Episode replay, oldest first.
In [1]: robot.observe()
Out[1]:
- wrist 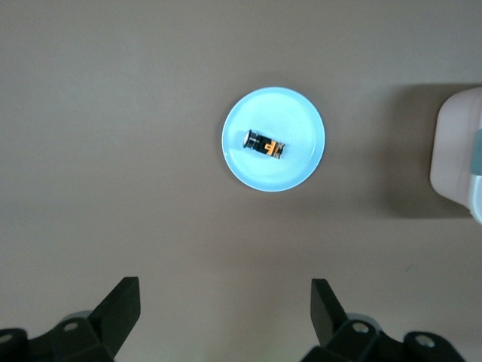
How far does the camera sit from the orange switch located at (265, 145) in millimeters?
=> 505 mm.
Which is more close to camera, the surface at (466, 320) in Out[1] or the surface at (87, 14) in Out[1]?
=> The surface at (87, 14) in Out[1].
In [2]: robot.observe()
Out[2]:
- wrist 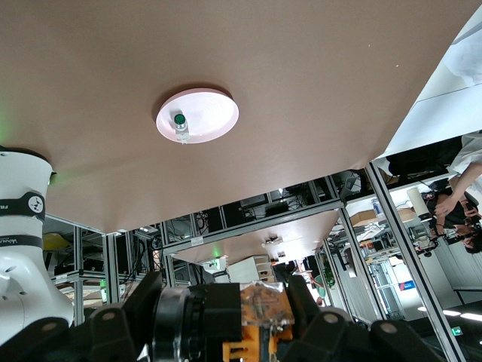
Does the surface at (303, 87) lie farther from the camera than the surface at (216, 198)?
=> No.
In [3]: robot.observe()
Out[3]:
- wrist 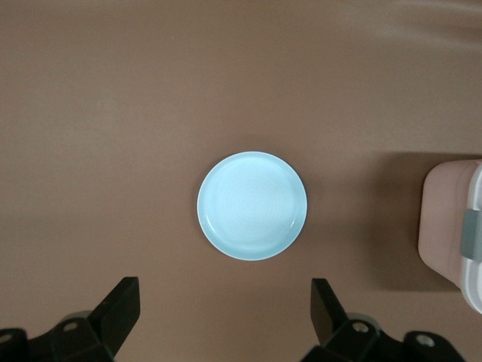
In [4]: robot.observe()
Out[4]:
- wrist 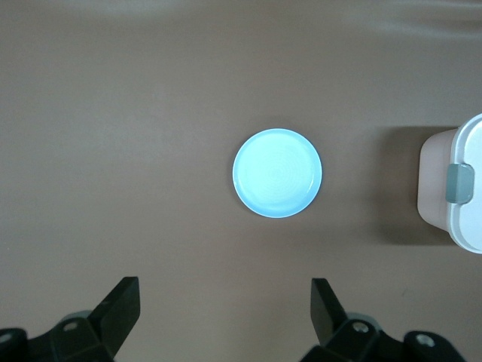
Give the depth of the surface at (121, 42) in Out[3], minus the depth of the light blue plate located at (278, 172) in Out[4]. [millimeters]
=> -146 mm.
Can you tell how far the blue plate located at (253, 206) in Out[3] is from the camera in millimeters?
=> 508 mm.
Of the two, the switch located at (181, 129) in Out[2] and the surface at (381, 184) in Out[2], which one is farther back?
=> The surface at (381, 184) in Out[2].
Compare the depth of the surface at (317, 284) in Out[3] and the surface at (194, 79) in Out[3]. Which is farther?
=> The surface at (194, 79) in Out[3].
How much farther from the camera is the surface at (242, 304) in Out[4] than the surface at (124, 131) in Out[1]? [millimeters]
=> 119 mm.
